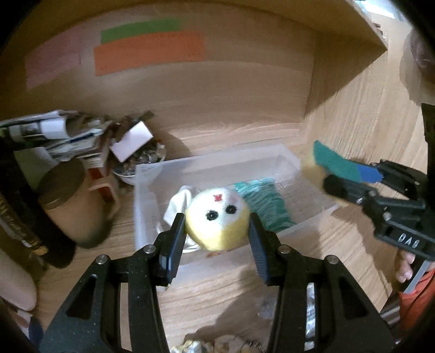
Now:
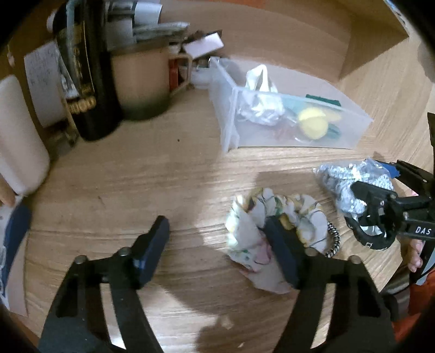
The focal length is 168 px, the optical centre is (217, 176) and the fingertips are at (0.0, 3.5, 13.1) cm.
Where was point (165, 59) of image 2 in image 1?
[87, 195]
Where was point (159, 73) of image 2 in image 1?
[88, 211]
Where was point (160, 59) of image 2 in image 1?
[82, 199]
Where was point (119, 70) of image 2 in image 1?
[55, 218]
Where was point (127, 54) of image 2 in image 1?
[53, 208]
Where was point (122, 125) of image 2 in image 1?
[78, 252]
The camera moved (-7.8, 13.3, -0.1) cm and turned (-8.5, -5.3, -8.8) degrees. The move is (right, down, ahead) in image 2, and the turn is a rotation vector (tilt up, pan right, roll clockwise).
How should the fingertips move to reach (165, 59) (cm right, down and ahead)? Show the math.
Same point in image 1: (87, 195)
Lens distortion: too large to triangulate
Estimated depth ≈ 17.6 cm
Right of the camera ≈ -6.9 cm
Down from the camera ≈ -15.6 cm
Offset = (right, down, depth) − fingertips = (-6.9, -15.6, 17.6) − (0.0, 3.5, 13.1) = (-6.9, -19.1, 4.5) cm
Between the fingers? no
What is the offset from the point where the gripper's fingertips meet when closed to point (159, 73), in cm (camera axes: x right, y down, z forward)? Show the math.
Same point in image 1: (88, 211)
Lens distortion: too large to triangulate
Estimated depth ≈ 18.2 cm
Right of the camera ≈ -7.7 cm
Down from the camera ≈ -13.6 cm
Offset = (right, down, depth) − fingertips = (-7.7, -13.6, 18.2) − (0.0, 3.5, 13.1) = (-7.7, -17.1, 5.1) cm
Between the fingers? no
